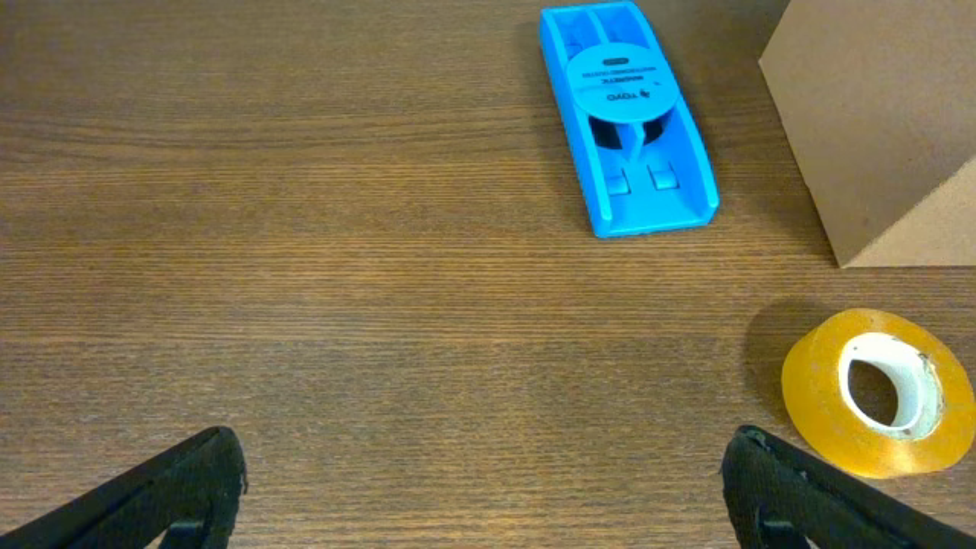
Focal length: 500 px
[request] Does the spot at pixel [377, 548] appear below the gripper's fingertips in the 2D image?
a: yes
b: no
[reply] a
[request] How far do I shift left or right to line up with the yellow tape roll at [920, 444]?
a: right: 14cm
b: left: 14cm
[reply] a
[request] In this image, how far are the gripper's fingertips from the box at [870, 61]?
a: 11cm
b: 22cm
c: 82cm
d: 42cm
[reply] b
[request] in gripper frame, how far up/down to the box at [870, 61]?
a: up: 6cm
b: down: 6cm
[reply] a
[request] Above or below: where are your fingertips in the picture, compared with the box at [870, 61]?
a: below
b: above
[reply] a
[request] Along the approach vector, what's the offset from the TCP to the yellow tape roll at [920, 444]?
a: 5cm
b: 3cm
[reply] a
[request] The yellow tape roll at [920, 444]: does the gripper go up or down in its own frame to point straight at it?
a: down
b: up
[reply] a
